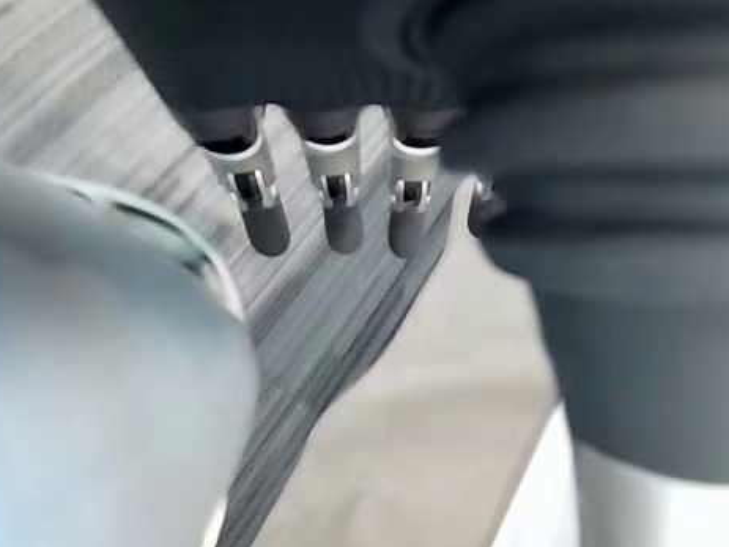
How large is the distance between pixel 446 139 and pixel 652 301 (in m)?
0.032

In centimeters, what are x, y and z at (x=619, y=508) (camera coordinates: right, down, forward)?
(3.8, 3.5, 6.9)

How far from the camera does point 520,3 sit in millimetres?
51

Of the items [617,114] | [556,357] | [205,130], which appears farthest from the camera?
[205,130]

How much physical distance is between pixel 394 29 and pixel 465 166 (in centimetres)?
2.0

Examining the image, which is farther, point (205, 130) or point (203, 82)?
point (205, 130)

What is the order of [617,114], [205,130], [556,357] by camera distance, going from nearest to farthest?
[617,114], [556,357], [205,130]

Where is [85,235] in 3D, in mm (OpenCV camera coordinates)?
(-84, -11, 145)

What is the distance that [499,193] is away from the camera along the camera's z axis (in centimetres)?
6.4

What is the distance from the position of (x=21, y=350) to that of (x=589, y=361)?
0.124 m

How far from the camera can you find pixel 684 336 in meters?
0.055

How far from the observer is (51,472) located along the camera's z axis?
0.371 ft

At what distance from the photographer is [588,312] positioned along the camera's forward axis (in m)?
0.061

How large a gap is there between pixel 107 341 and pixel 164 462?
0.041 metres

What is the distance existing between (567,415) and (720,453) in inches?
0.76

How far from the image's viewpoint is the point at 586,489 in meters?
0.075

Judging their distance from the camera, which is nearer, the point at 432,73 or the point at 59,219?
the point at 432,73

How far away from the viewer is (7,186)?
13.8 cm

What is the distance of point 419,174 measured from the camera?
145 millimetres

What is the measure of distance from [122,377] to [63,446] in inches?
0.88

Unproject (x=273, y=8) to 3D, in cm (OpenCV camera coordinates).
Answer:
(-1.2, -3.6, 6.6)

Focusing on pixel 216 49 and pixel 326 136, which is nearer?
pixel 216 49

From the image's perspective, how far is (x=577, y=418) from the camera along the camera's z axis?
0.071 meters
